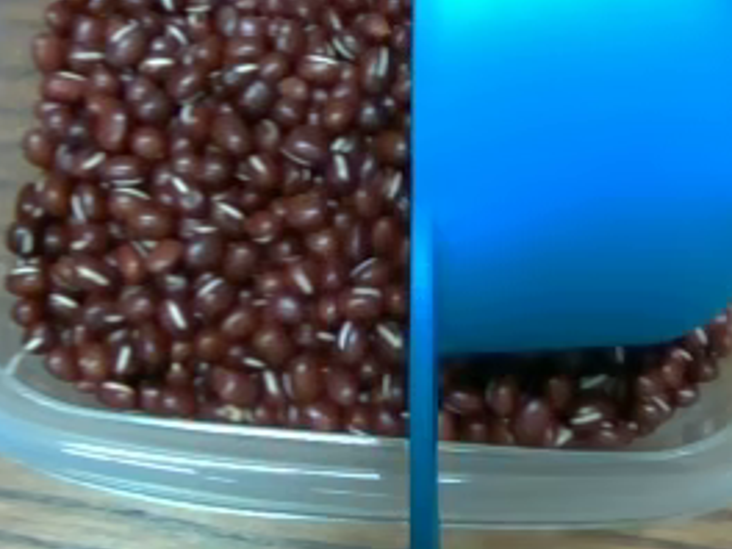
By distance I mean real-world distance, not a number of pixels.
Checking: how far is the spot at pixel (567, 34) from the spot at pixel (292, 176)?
Approximately 7.1 centimeters.

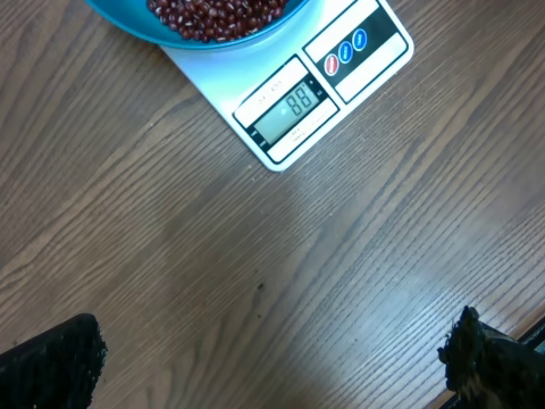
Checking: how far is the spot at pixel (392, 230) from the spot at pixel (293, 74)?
Approximately 15.5 centimeters.

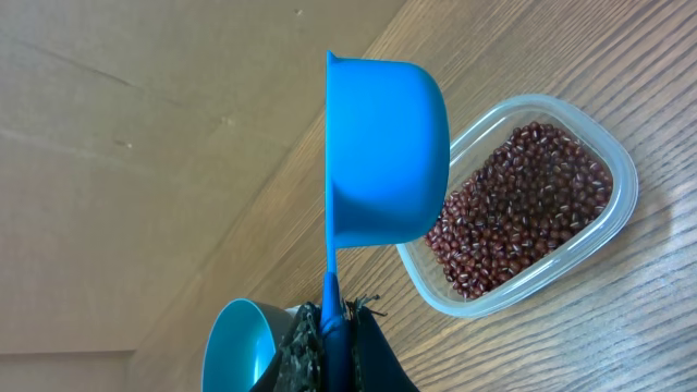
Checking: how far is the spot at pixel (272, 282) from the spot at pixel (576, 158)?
Approximately 44.2 centimeters.

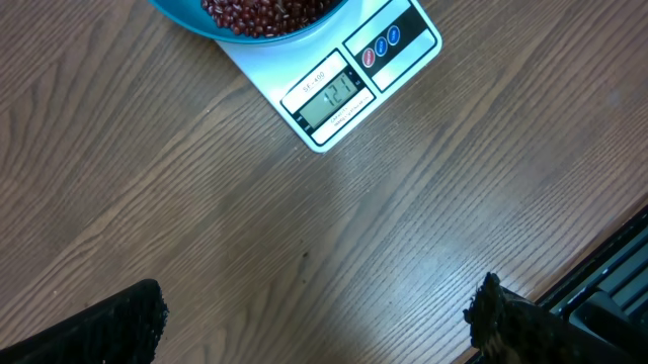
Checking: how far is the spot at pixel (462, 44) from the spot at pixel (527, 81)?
Approximately 7.2 centimeters.

